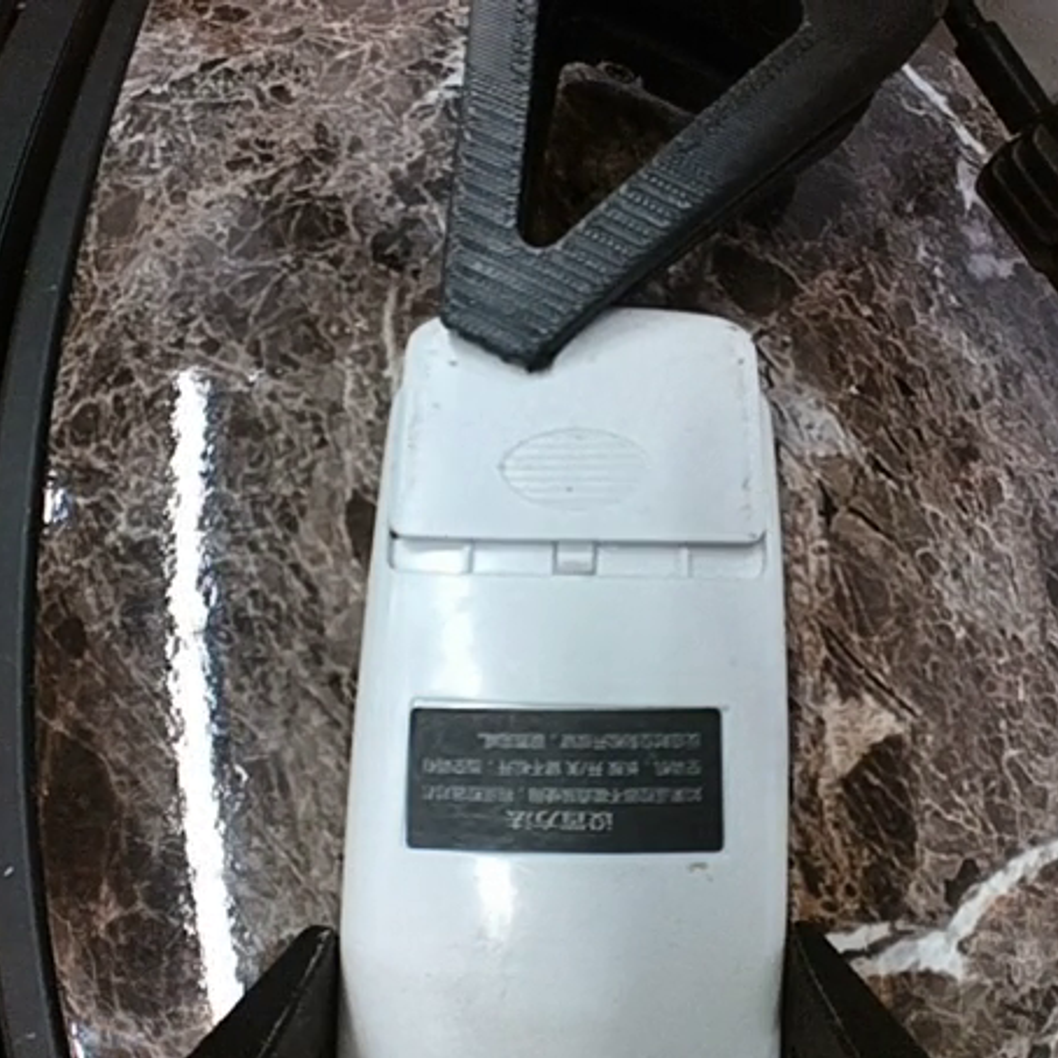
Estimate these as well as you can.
Judging from the image, the black label at (520,781) is about 36 millimeters long.
The real-world width of the black label at (520,781) is close to 16 millimeters.
